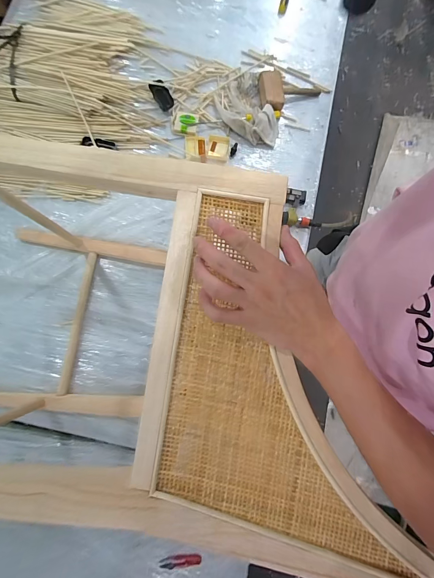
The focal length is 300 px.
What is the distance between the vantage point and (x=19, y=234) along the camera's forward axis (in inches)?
34.70

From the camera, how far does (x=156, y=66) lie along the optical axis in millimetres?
1029

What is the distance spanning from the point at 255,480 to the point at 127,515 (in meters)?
0.151

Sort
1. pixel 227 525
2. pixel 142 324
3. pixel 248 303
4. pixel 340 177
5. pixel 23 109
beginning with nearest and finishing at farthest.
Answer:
pixel 248 303, pixel 227 525, pixel 142 324, pixel 23 109, pixel 340 177

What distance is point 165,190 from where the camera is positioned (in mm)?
372

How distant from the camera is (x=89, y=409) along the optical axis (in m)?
0.778

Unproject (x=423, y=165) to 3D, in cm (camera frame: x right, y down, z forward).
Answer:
(102.1, -61.1, 147.0)

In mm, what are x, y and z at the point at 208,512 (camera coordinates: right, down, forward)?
(-10, 261, 347)

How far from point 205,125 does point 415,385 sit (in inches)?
37.34

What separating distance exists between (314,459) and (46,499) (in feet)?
1.031

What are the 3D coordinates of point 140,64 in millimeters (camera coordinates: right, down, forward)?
(-265, -775, 1025)

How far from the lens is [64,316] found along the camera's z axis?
844mm

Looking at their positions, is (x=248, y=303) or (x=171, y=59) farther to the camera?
(x=171, y=59)

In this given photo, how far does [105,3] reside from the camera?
1085mm

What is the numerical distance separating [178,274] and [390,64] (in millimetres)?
2145

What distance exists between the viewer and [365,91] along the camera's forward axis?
1.658 m

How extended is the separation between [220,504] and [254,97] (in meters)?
1.100

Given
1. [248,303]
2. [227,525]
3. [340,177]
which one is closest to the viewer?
[248,303]

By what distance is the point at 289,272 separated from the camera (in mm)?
308

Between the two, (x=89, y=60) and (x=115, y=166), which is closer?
(x=115, y=166)

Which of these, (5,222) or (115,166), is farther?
(5,222)

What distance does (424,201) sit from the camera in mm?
311

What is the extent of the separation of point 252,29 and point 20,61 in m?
0.801
